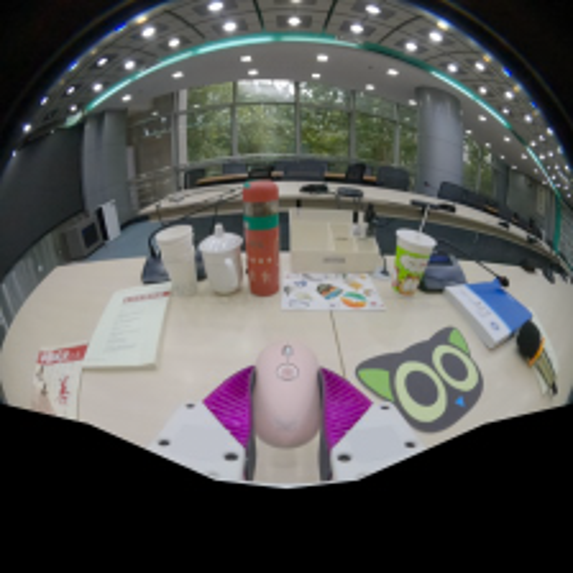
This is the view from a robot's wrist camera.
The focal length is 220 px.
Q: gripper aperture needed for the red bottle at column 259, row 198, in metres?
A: That'd be about 0.056m.
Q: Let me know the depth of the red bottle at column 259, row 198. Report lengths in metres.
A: 0.359m or so.
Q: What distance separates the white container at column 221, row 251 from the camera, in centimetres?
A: Around 39.5cm.
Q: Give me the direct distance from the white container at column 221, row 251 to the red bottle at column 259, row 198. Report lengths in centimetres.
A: My estimate is 12.0cm.
